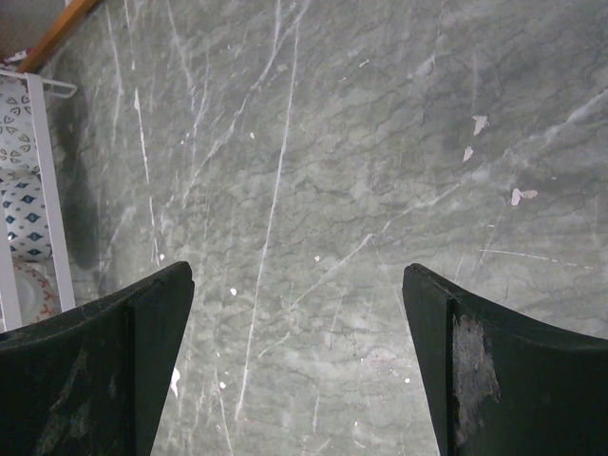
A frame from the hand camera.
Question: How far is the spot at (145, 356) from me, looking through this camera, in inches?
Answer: 4.1 inches

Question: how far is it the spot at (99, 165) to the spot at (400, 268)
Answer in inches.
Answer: 15.8 inches

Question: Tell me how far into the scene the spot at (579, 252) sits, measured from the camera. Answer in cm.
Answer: 16.7 centimeters

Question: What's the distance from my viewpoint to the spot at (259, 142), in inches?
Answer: 11.1 inches

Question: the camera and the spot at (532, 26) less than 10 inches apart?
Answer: yes

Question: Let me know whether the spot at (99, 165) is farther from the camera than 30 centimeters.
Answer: yes

